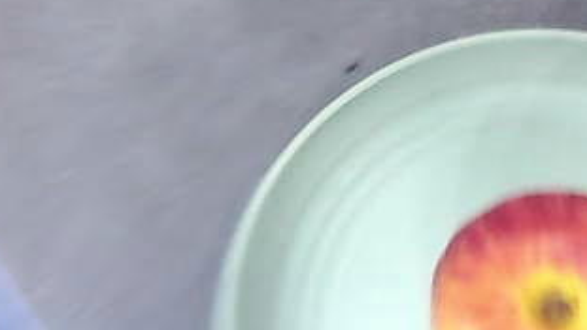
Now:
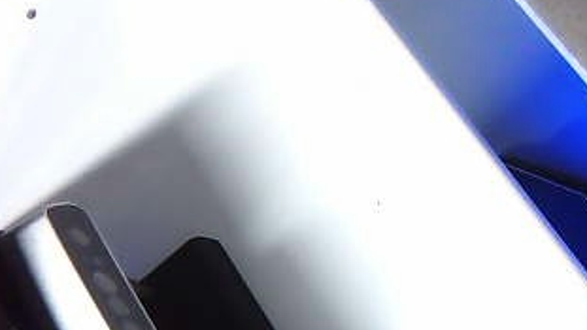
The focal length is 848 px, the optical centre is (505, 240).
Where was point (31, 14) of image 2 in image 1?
out of view
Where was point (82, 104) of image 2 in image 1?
out of view
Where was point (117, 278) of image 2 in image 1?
out of view
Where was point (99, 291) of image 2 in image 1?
out of view
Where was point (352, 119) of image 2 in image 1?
out of view
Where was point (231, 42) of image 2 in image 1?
out of view
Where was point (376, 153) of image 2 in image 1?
out of view
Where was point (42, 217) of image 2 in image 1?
out of view
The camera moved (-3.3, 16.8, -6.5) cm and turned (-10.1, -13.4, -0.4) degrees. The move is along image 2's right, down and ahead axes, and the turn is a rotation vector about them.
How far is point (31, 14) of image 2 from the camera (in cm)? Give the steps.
Same point in image 1: out of view, so can't triangulate
Depth by eye ~ 44.4 cm
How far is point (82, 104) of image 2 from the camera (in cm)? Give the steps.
Same point in image 1: out of view, so can't triangulate
Depth by eye ~ 42.6 cm
